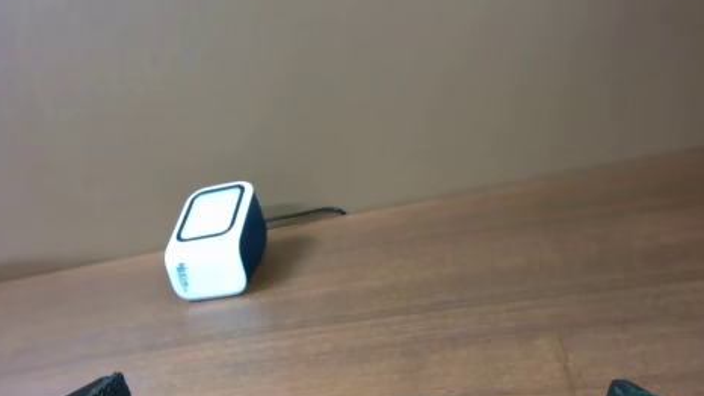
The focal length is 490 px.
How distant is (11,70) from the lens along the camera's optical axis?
0.616 meters

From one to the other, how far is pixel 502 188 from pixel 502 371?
0.309 metres

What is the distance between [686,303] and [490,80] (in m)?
0.313

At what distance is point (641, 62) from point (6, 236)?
2.853 ft

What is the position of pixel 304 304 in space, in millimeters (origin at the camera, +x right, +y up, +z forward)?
(-46, -103, 473)

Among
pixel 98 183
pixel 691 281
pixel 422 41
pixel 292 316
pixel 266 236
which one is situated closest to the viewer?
pixel 691 281

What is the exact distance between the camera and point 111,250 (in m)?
0.716

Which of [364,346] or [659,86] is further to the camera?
[659,86]

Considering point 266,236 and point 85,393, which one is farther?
point 266,236

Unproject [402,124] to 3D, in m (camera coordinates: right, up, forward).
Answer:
(0.061, 0.087, 0.592)

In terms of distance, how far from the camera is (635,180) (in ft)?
1.728

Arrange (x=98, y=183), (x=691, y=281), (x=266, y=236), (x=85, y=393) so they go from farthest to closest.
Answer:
(x=98, y=183)
(x=266, y=236)
(x=691, y=281)
(x=85, y=393)

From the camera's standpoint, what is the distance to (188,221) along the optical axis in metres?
0.556

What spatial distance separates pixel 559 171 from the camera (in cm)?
59.5

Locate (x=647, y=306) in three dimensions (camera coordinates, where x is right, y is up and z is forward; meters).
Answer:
(0.218, -0.079, 0.349)

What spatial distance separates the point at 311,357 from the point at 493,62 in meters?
0.373

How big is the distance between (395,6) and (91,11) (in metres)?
0.346

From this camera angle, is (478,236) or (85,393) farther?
(478,236)

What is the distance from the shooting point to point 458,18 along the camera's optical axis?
1.755ft

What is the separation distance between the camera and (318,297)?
0.481m

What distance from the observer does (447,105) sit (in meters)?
0.576

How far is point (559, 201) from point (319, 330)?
0.972 feet

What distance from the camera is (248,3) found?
554mm
